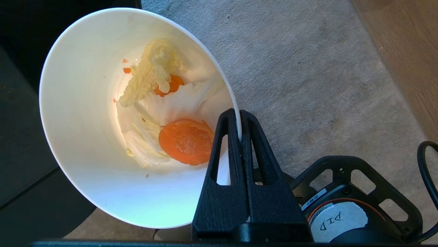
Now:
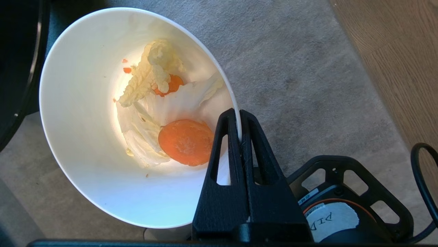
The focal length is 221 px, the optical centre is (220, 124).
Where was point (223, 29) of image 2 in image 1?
[270, 72]
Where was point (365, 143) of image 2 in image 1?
[410, 181]
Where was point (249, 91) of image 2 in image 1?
[293, 131]
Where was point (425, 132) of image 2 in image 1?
out of view
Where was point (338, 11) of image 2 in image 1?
[386, 56]
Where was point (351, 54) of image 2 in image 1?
[398, 97]
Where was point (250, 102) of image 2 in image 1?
[295, 141]
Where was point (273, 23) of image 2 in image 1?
[320, 67]
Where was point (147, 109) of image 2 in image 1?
moved
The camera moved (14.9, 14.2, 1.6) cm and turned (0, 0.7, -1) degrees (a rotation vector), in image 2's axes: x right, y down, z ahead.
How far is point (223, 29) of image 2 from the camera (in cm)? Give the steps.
In image 1: (270, 72)
Lens distortion: small
With the camera's turn undone = (270, 72) rotated by (0, -0.7, 1) degrees = (268, 73)
Disparity in x = 268 − 223 = 45 px
Pixels from centre = 268 − 220 = 48 px
Depth = (focal length × move right − pixels from centre × move ahead) ÷ disparity = (221 × 14.9 − 48 × 1.6) ÷ 45 = (3292.9 − 76.8) ÷ 45 = 3216.1 ÷ 45 = 71.5 cm
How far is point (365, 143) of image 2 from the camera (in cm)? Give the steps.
In image 1: (410, 181)
Lens distortion: small
With the camera's turn undone = (410, 181) rotated by (0, -0.7, 1) degrees = (404, 184)
Disparity in y = 184 − 143 = 41 px
Pixels from centre = 184 − 124 = 60 px
Depth = (focal length × move down − pixels from centre × move ahead) ÷ disparity = (221 × 14.2 − 60 × 1.6) ÷ 41 = (3138.2 − 96) ÷ 41 = 3042.2 ÷ 41 = 74.2 cm
